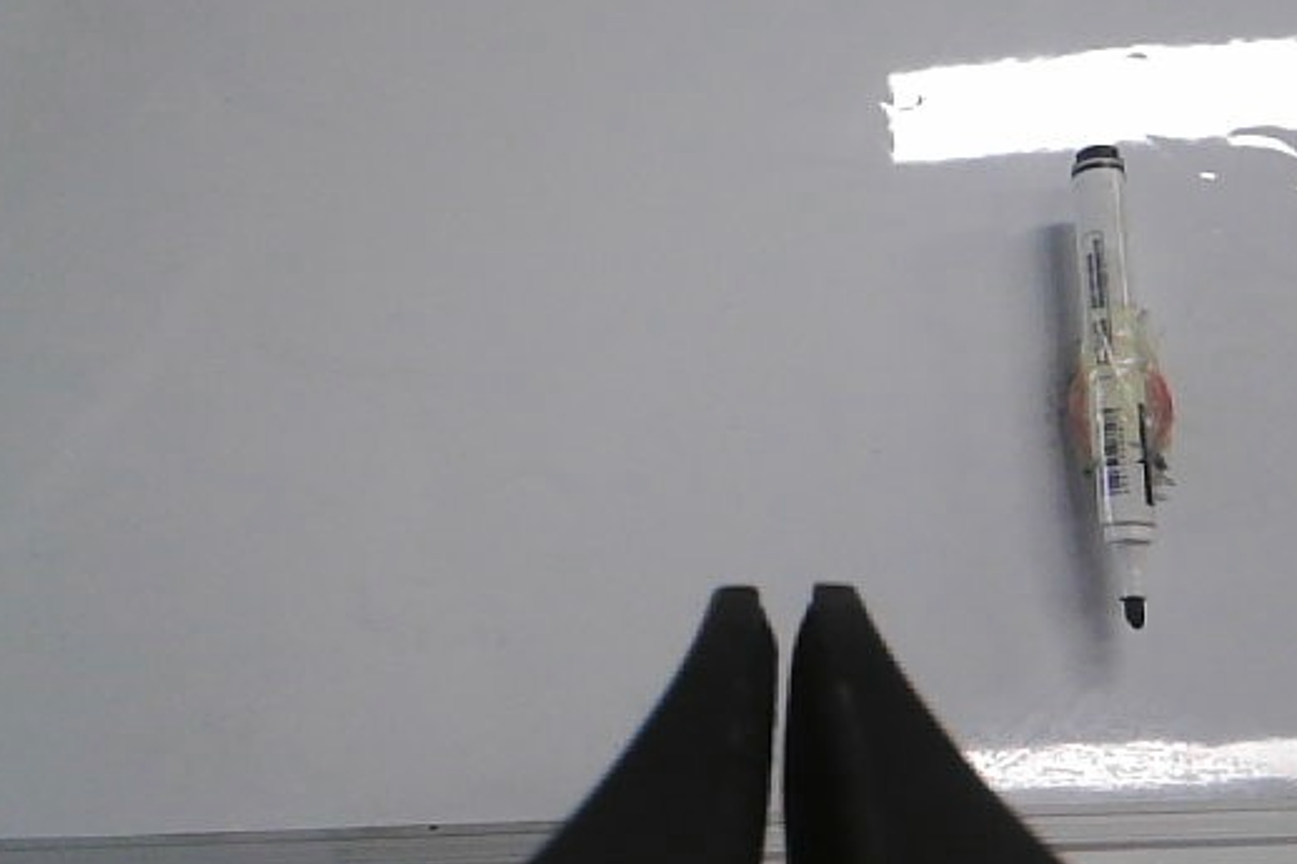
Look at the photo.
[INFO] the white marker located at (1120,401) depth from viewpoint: 336 mm
